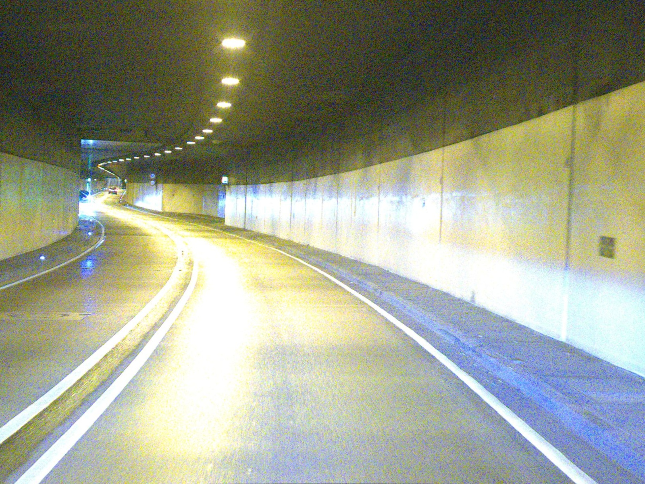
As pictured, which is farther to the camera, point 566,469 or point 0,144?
point 0,144

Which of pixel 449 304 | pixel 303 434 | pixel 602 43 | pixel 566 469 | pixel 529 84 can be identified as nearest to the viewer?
pixel 566 469

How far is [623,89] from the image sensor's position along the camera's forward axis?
13.6 meters

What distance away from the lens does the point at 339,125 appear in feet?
162

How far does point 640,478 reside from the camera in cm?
829

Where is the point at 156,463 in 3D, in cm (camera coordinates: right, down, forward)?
(-103, 136, 856)

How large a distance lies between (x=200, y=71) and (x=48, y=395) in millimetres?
22818

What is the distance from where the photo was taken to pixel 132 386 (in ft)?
40.0

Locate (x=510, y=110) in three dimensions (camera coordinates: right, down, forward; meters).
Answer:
(2.72, -1.89, 19.99)

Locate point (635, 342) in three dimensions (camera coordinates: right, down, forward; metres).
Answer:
(2.90, 0.93, 12.84)

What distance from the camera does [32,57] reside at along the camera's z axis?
102 feet

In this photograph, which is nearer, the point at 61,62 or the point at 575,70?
the point at 575,70

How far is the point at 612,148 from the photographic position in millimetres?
13919

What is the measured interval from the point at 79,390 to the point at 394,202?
2322 cm

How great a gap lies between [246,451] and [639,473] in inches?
97.9

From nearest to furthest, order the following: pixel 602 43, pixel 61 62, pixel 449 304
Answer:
pixel 602 43 → pixel 449 304 → pixel 61 62

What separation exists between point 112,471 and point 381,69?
2537cm

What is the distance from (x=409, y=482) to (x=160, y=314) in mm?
12714

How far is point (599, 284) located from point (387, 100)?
74.1 feet

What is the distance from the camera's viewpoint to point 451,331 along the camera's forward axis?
57.1 feet

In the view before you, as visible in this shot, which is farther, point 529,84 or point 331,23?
point 331,23

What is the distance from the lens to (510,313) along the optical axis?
19.3 meters

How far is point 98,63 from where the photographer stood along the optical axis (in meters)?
32.2
